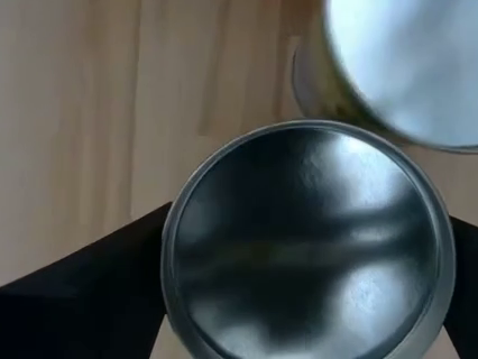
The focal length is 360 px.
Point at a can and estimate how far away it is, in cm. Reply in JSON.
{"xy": [310, 240], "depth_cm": 8.4}
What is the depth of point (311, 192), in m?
0.086
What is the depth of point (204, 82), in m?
0.177
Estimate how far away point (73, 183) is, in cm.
17.9
